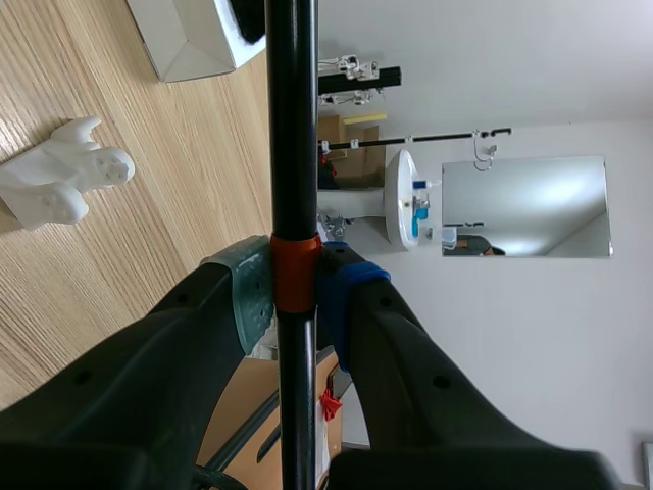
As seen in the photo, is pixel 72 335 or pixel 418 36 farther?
pixel 418 36

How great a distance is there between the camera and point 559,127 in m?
2.42

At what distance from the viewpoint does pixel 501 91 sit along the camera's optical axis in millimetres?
2180

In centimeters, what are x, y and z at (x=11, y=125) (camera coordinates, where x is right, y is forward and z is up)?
(-19.6, 24.0, 7.2)

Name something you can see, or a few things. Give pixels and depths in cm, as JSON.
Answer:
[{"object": "rod", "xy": [292, 123], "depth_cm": 10.7}]

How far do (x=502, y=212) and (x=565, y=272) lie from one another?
488 millimetres

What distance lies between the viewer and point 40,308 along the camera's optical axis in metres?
0.26

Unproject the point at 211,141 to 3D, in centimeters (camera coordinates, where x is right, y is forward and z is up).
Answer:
(-13.5, 44.4, 11.3)

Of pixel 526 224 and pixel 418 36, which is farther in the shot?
pixel 526 224

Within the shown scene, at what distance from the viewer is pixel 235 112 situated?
490mm

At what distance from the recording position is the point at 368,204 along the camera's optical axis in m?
2.44

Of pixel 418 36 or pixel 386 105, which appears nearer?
pixel 418 36

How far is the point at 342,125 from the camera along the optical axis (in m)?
2.45

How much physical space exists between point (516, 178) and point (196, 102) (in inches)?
94.82

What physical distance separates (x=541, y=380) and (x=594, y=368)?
27.6 centimetres

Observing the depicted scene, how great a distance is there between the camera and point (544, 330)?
2.23 metres

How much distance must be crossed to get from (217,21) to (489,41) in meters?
1.91

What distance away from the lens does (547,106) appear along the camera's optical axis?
226.3cm
